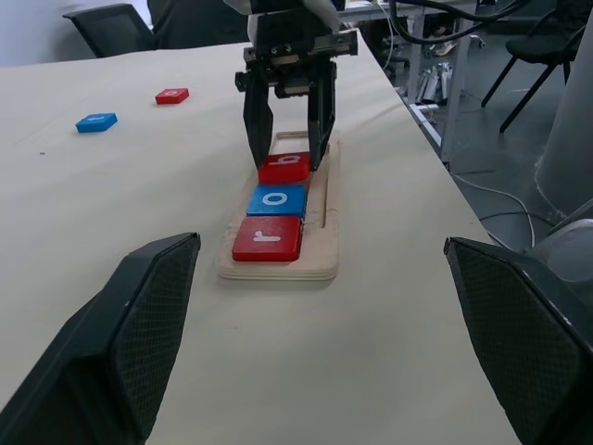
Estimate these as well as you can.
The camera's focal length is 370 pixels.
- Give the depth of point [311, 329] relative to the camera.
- The camera is 149 millimeters from point [311, 329].
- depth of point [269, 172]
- Close to 233 millimeters.
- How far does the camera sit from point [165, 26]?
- Point [165, 26] sits about 1158 millimeters away.
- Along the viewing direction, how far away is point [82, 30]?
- The depth is 1113 millimeters.
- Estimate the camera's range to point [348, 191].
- Point [348, 191] sits about 231 millimeters away.
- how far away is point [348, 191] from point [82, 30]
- Roughly 1275 millimeters.
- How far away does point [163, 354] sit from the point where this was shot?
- The camera is 75 millimeters from point [163, 354].
